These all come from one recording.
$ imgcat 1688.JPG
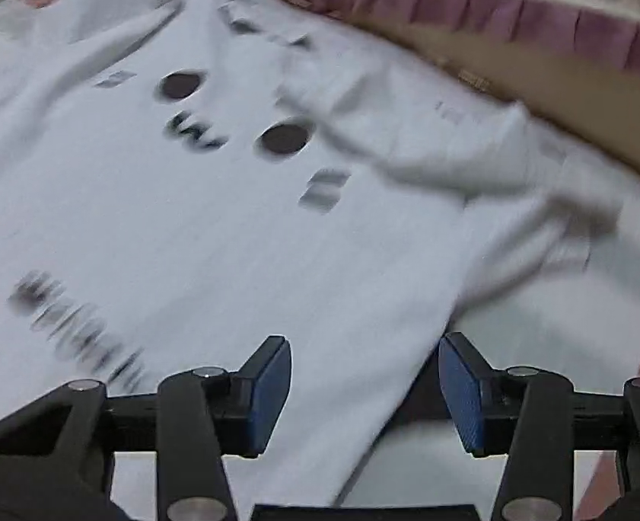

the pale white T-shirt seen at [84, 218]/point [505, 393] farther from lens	The pale white T-shirt seen at [84, 218].
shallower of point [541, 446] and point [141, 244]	Point [541, 446].
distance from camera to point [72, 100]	16 inches.
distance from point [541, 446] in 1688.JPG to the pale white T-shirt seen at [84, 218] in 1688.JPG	13 inches.
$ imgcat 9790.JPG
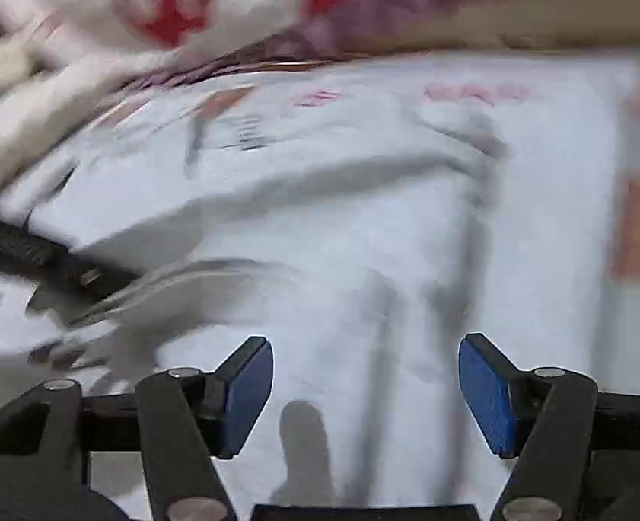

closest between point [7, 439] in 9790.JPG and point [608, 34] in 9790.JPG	Point [7, 439] in 9790.JPG.
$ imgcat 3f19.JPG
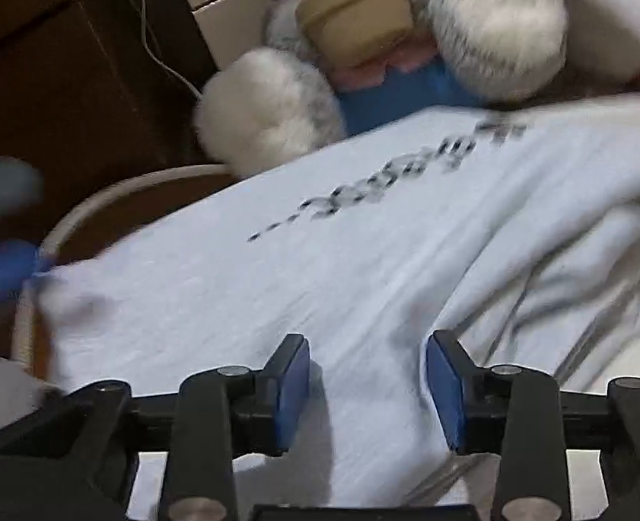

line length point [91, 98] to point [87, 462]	18 inches.
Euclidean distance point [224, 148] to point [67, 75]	6 inches.
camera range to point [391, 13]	17 inches.
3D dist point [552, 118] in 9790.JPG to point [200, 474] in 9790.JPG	12 inches.
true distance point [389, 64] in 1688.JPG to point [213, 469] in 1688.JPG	20 inches.
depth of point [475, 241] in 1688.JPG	15 inches.
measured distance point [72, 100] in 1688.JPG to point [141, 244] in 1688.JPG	7 inches.
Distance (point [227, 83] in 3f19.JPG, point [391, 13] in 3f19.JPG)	6 inches.
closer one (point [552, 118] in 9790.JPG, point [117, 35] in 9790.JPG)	Point [552, 118] in 9790.JPG.
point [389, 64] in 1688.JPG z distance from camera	20 inches.
